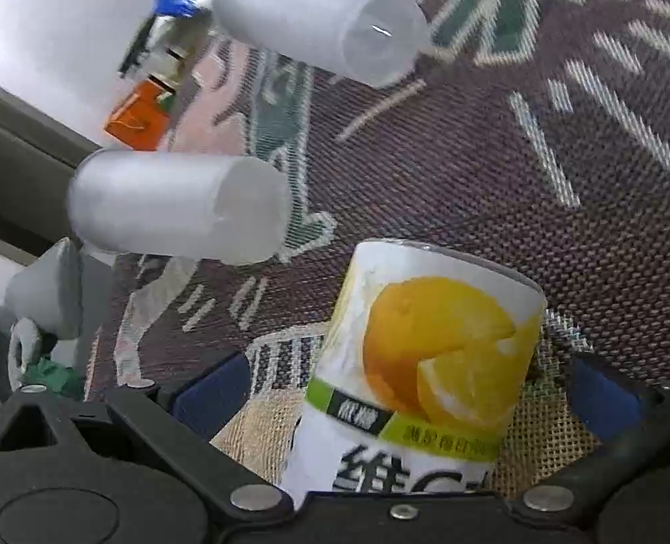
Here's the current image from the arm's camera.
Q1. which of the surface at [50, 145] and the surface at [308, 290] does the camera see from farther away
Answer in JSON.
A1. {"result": "surface at [50, 145]"}

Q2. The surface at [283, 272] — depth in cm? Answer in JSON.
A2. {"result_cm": 26}

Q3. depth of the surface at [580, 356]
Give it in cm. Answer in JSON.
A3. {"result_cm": 12}

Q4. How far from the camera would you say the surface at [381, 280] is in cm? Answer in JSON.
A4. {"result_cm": 12}

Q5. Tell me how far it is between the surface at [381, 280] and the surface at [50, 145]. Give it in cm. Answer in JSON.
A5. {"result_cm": 286}

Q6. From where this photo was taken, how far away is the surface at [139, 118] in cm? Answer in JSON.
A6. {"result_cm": 231}

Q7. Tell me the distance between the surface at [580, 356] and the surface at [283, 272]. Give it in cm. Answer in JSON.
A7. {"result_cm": 17}

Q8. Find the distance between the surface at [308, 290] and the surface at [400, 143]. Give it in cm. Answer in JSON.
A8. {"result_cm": 8}

